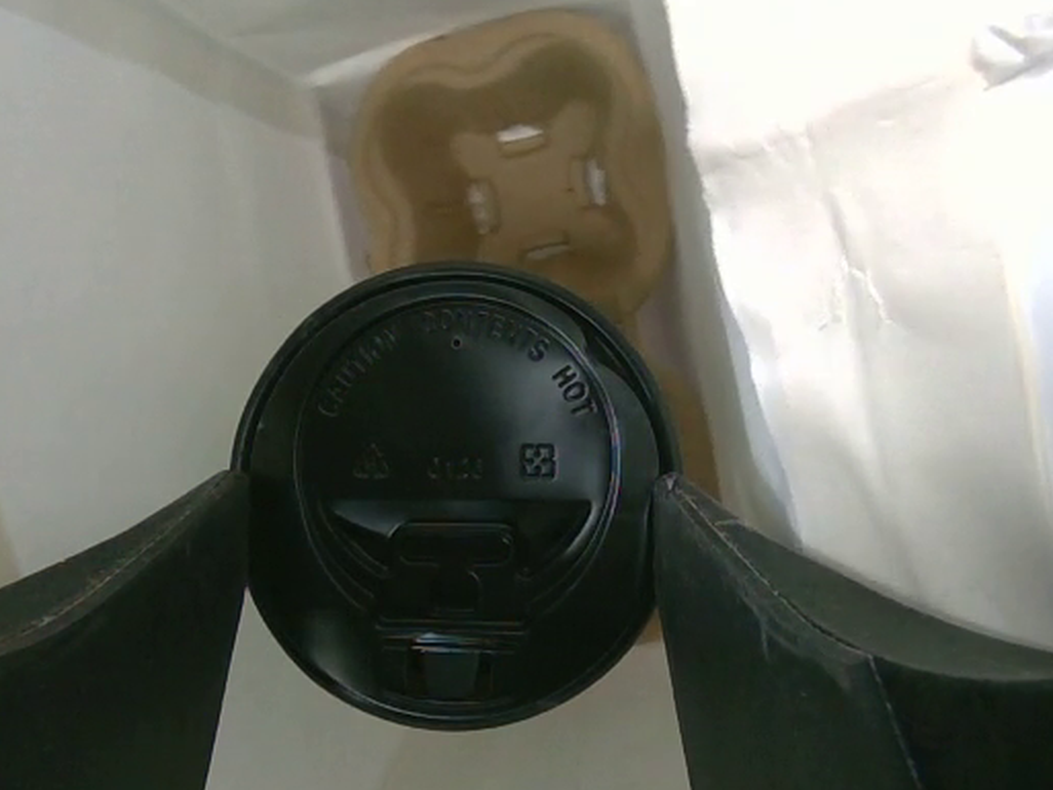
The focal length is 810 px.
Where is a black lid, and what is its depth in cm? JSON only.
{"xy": [456, 440], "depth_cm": 14.7}
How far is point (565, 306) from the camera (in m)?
0.152
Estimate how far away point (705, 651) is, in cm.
11.2
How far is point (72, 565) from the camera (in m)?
0.100
